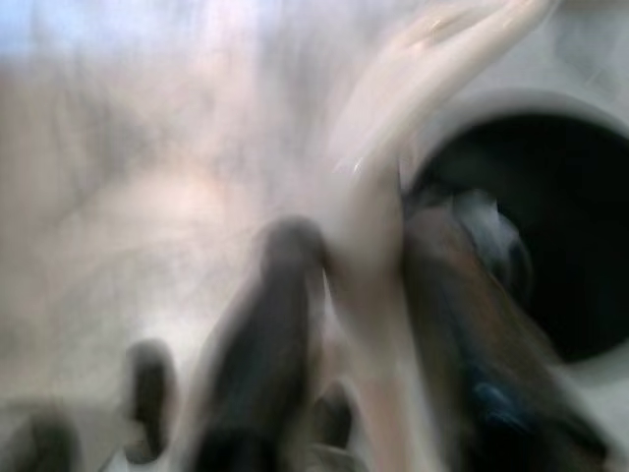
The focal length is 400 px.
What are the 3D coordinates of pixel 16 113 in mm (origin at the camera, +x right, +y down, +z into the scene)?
(-639, -266, 844)

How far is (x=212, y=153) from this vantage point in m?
0.72

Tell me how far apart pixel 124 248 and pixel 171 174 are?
16.0cm

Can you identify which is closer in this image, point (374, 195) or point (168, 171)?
point (374, 195)

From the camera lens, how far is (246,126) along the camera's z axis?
2.380 feet

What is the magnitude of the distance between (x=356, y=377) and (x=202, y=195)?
2.115 ft

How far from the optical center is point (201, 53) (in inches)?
29.81

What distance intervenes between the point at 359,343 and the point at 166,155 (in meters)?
0.71

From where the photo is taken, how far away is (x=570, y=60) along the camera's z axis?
2.267 ft

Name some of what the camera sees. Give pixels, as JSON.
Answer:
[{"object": "pale handle", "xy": [413, 88]}, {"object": "black round bin", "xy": [549, 226]}]

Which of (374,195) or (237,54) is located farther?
(237,54)

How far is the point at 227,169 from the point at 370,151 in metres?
0.67

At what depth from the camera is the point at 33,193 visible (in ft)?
2.66

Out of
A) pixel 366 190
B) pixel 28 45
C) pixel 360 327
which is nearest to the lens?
pixel 366 190

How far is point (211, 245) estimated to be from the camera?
69.9cm

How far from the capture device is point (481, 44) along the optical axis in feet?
0.23

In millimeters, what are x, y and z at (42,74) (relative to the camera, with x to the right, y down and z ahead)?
(-576, -346, 834)

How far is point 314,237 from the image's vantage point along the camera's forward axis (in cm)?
9.0
